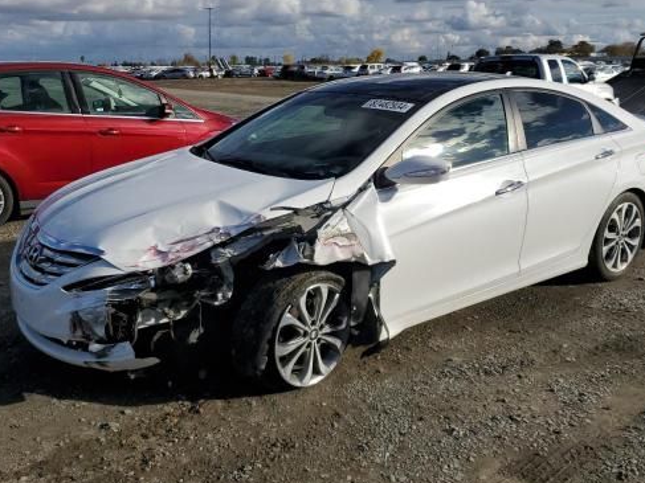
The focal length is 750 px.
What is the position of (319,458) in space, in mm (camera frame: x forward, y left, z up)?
(3361, 12, -976)

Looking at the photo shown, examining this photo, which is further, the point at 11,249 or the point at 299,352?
the point at 11,249

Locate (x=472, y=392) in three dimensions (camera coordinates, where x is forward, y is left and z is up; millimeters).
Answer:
(3999, -800, -807)

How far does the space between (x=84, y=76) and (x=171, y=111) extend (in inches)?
38.1

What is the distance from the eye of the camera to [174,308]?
361 cm

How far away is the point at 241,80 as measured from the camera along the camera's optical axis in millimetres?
71819

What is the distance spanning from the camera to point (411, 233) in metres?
4.14

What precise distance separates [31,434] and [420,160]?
7.84ft

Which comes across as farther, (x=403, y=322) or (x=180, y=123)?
(x=180, y=123)

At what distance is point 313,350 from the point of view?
3.92m

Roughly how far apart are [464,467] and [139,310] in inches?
65.2

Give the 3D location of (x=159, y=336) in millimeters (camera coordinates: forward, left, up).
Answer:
(3589, 780, -456)

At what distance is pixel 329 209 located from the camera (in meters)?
3.92

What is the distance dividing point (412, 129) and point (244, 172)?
1007mm

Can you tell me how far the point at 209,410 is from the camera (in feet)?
12.4

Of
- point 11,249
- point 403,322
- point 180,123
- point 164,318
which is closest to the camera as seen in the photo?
point 164,318

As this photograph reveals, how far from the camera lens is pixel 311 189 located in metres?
3.98

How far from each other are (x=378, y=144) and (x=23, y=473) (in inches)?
96.6

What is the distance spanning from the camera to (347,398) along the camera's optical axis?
12.8ft

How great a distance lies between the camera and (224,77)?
263 feet

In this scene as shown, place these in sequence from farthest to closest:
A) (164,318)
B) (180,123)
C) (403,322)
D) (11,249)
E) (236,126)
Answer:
(180,123)
(11,249)
(236,126)
(403,322)
(164,318)

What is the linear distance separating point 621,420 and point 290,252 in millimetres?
1842

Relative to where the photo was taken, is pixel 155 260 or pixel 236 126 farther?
pixel 236 126
